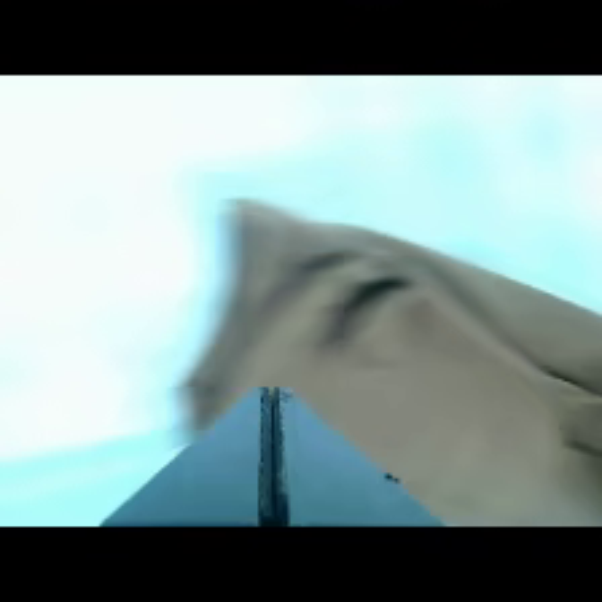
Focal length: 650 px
The spot at pixel [221, 253] nearer to the lens than the spot at pixel [597, 227]? Return a boolean.
True

Work out which of the spot at pixel [47, 468] and the spot at pixel [509, 141] is closer to the camera.
The spot at pixel [47, 468]

Please determine how far apart the spot at pixel [366, 122] and the spot at pixel [47, 468] are.
28.2 cm

depth from camera for the spot at pixel [205, 388]
38.8 cm

distance camera the spot at pixel [366, 122]
40.4 cm

Check whether the distance from the camera to the spot at pixel [372, 173] is below 23 cm. Return a boolean.
False

